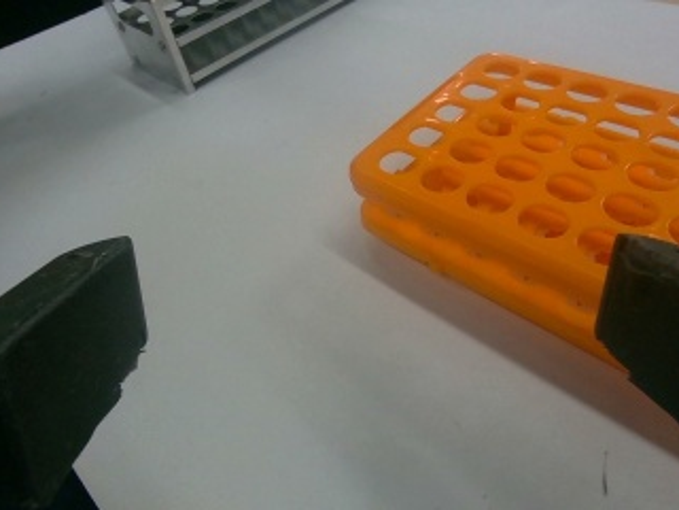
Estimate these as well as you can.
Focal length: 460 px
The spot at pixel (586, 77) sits 23cm from the camera.
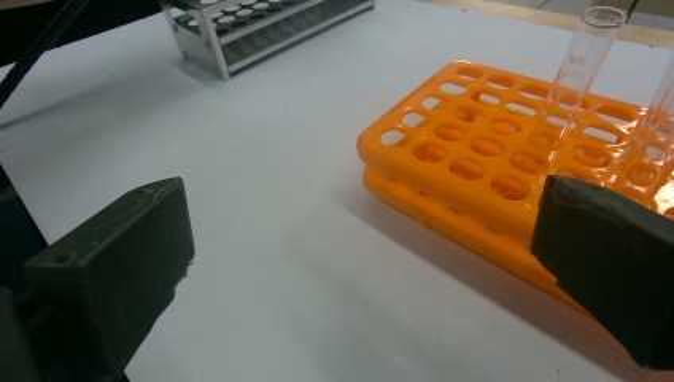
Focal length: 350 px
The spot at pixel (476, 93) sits 23cm from the camera.
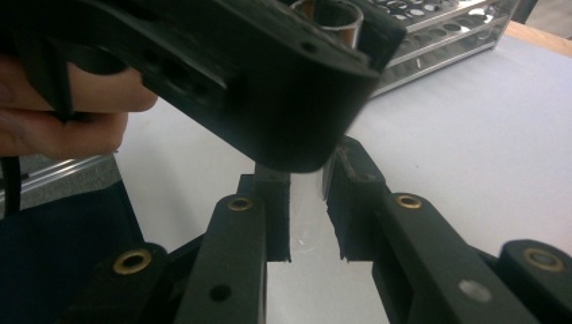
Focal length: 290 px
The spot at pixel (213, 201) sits 23cm from the camera.
